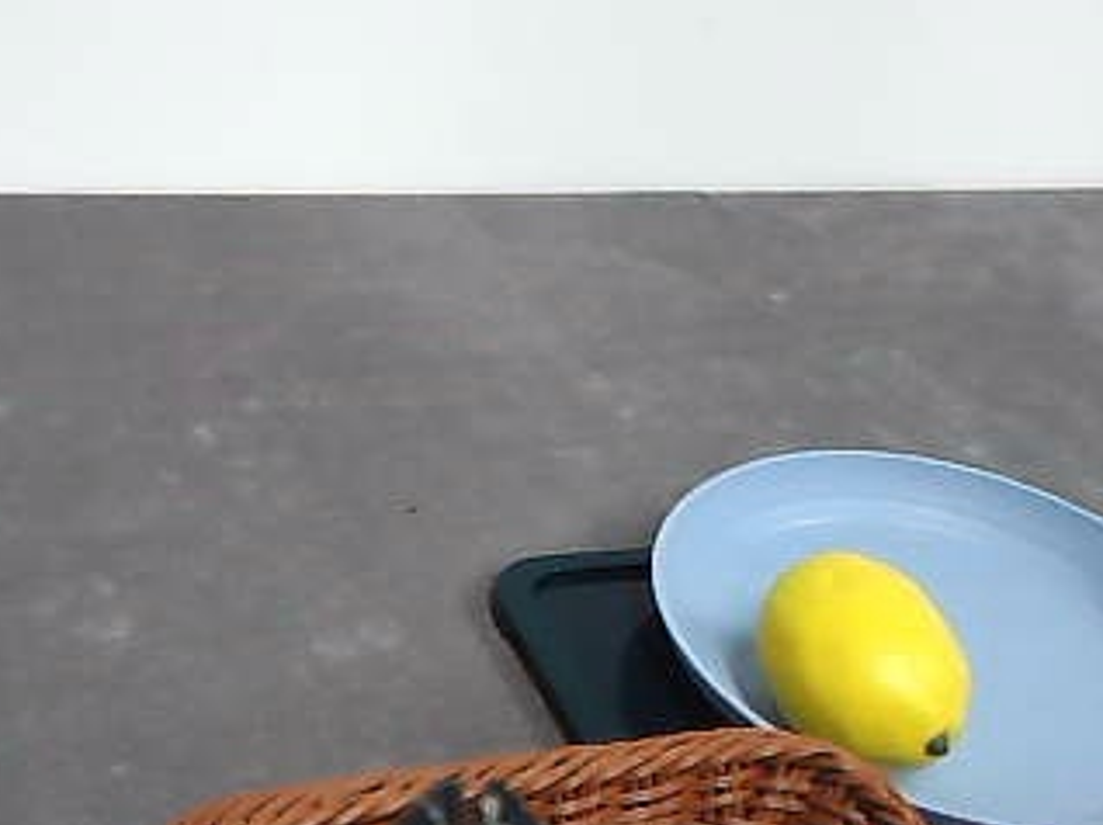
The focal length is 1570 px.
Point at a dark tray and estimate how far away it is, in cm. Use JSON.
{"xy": [577, 618], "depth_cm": 54.7}
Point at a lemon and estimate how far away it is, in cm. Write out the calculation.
Position in the image: (865, 663)
Edge pixels: (760, 614), (970, 696)
Size in the image = √((970 - 760)² + (696 - 614)²) = 225 px
Real size ≈ 6.6 cm
Distance from the camera = focal length × real size / size in the image = 1570 × 6.6 / 225 = 46.1 cm
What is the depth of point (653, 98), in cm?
85.3
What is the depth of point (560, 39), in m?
0.813
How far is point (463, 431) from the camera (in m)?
0.644
